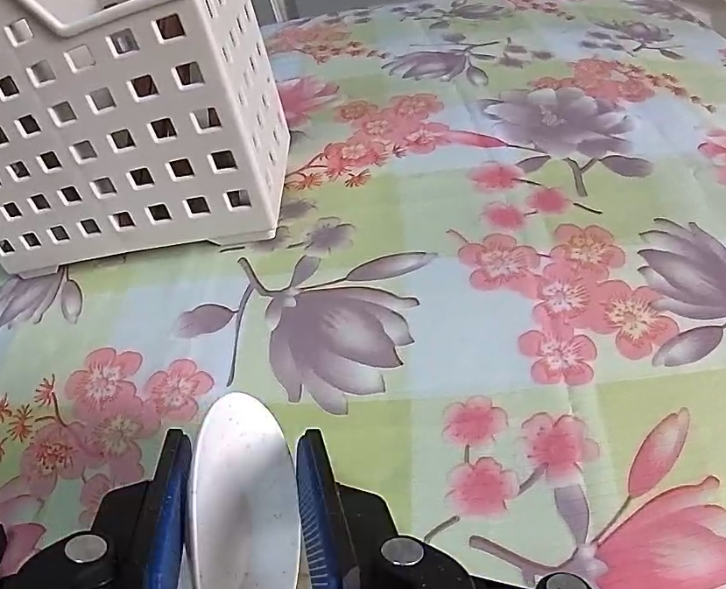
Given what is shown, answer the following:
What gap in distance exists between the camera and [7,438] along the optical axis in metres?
0.164

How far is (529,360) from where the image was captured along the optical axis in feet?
0.533

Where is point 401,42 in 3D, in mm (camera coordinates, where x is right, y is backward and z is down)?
(34, -355, -177)

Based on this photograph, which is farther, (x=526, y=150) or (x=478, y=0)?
(x=478, y=0)

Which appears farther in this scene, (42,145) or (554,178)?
(554,178)

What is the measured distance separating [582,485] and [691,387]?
51 millimetres

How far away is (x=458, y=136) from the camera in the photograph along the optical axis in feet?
0.837

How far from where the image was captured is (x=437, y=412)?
0.155 m

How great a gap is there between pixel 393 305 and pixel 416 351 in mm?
22

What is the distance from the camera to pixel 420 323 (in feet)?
0.586

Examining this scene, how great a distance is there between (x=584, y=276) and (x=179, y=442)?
0.476ft

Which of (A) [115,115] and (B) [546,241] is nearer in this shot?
(A) [115,115]

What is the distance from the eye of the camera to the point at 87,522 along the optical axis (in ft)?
0.458

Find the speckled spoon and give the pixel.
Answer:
[243,526]

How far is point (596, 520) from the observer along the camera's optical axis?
0.125 meters

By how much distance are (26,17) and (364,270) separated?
0.151m

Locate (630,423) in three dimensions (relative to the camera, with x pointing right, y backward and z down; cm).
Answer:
(8.0, -14.2, 3.6)

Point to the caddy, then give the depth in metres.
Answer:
[82, 123], 0.170 metres

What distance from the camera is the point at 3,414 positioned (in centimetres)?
17.3
